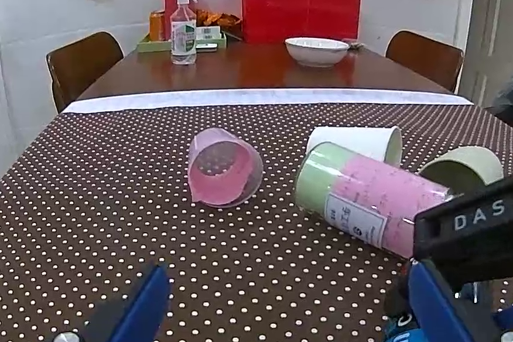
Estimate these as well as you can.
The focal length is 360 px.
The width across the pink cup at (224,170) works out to 69 millimetres.
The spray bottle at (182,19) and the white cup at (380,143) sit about 724 millimetres from each other.
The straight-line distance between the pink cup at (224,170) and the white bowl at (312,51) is 615 millimetres.
